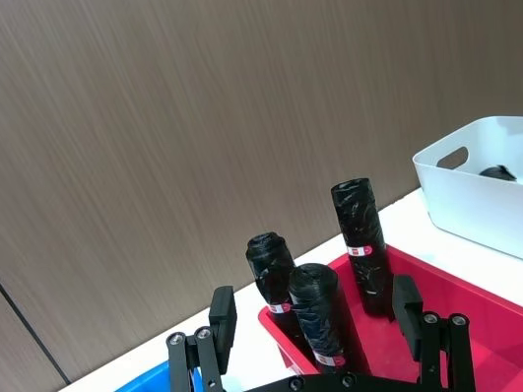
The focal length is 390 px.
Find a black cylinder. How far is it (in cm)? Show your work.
Pixel: (321, 308)
Endpoints: (302, 330), (350, 314)
Size in pixels = sqrt((350 - 302)^2 + (330 - 314)^2) = 51 px
True size ≈ 4.0 cm
Distance = focal length * true size / size in pixels = 390 * 4.0 / 51 = 30.6 cm
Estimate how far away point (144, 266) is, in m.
0.536
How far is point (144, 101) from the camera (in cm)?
49.9
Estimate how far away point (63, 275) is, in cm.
49.2
